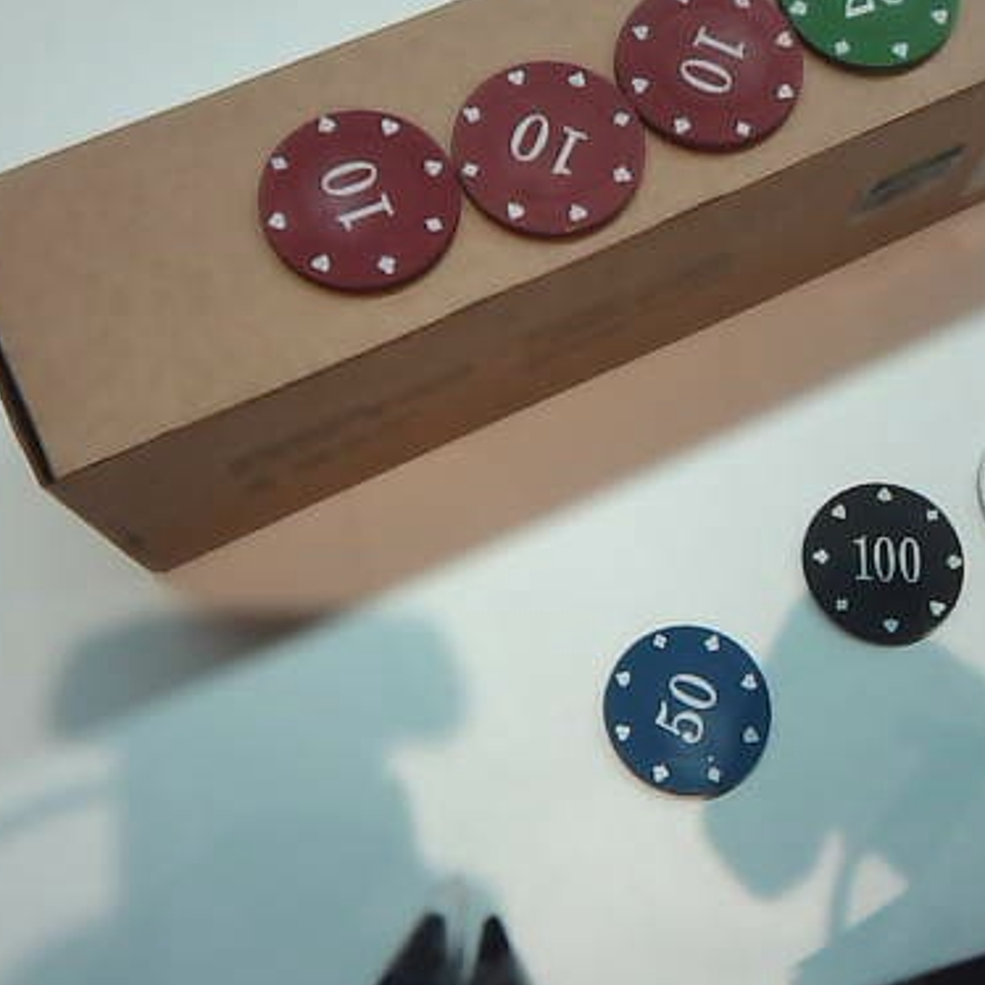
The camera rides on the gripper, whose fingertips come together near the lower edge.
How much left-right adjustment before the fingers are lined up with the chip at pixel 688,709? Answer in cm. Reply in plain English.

Best guess: 3.5 cm to the right.

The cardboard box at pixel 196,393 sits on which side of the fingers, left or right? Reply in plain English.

Left, I think.

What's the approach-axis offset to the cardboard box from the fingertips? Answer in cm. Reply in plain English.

13.8 cm from the fingertips.

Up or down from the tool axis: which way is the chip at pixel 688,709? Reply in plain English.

It's down.

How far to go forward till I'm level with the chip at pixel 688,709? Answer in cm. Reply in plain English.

Approx. 15.3 cm.

